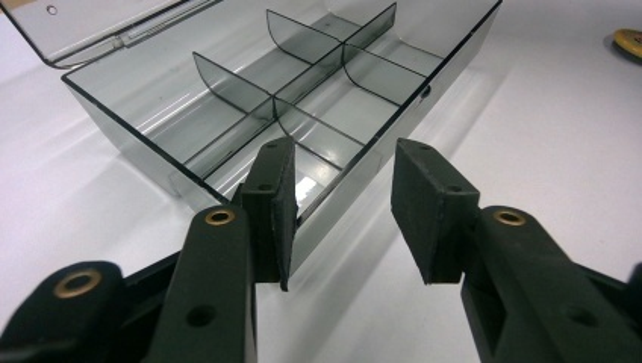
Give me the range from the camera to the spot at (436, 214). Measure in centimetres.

Around 7.3 centimetres.

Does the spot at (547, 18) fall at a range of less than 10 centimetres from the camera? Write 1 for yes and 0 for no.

0

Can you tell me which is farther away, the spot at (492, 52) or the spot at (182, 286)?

The spot at (492, 52).

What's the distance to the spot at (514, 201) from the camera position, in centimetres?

Around 15.3 centimetres.

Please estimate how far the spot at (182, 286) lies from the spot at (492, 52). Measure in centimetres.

Around 24.8 centimetres.

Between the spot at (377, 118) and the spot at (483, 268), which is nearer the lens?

The spot at (483, 268).

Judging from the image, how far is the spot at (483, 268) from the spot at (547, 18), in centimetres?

Around 27.6 centimetres.

